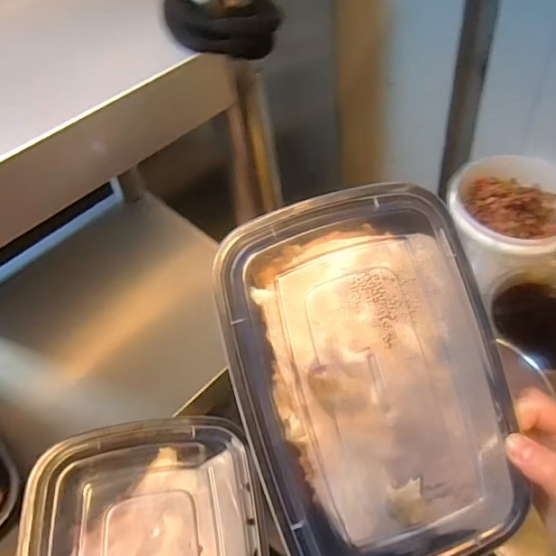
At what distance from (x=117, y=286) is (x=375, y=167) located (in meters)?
0.585

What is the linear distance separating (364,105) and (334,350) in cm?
76.6

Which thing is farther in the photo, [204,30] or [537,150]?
[537,150]

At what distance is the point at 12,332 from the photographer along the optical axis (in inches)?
21.03

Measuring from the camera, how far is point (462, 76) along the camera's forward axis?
0.750m

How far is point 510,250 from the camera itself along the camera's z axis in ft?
2.280

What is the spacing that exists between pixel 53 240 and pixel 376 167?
0.644 m

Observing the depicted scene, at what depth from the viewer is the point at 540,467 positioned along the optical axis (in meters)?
0.263

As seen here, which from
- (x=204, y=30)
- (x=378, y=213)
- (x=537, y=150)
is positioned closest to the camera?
(x=204, y=30)

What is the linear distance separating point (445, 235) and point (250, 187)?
14.6 centimetres

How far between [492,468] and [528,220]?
57.2 centimetres

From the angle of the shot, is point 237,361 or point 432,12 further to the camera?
point 432,12

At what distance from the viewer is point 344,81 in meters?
0.918

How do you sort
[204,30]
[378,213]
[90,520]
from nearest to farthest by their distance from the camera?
[204,30] → [378,213] → [90,520]

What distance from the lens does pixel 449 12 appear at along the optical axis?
678mm

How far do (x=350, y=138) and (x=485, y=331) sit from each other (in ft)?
2.577

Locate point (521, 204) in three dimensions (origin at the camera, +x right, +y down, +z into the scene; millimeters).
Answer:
(372, -113, 738)

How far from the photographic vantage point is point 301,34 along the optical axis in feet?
2.650

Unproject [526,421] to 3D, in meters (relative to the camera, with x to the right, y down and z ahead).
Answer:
(0.142, 0.081, 0.280)

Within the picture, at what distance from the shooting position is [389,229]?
27.7 cm

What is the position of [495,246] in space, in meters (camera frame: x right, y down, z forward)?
(0.315, -0.046, 0.705)

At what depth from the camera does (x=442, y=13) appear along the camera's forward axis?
2.254ft

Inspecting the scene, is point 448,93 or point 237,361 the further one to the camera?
point 448,93
